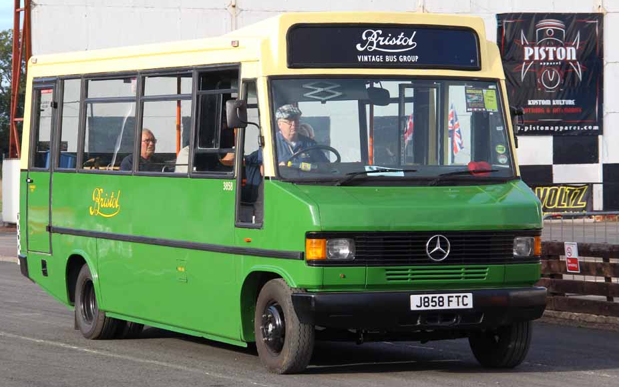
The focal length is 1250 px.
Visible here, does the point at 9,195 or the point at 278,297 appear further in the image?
the point at 9,195

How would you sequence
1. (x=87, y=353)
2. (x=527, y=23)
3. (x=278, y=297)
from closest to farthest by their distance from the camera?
(x=278, y=297), (x=87, y=353), (x=527, y=23)

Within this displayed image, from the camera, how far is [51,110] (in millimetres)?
13752

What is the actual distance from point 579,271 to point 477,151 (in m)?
4.84

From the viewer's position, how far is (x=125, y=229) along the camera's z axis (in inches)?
470

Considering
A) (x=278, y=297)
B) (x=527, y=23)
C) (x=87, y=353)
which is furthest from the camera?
(x=527, y=23)

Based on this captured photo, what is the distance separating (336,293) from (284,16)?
2.33 meters

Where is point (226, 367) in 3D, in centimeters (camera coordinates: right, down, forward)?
(-68, 142, 1021)

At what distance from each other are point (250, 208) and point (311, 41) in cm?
142

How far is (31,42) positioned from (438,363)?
25970 millimetres

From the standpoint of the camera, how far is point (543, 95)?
37.6 m

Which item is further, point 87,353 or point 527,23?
point 527,23

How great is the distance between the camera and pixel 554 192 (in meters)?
37.3

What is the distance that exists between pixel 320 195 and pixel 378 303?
0.91 metres

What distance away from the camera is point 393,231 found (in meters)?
9.18

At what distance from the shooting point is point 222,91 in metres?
10.6

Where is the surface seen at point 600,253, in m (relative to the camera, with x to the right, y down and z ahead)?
(3.30, 0.68, 14.18)

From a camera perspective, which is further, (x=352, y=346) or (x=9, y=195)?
(x=9, y=195)

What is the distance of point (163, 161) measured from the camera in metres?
11.5

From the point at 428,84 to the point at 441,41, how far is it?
0.40m

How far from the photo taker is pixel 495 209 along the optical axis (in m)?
9.45

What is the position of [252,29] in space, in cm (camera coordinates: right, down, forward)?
(-48, -138, 1052)

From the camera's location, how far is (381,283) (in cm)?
921
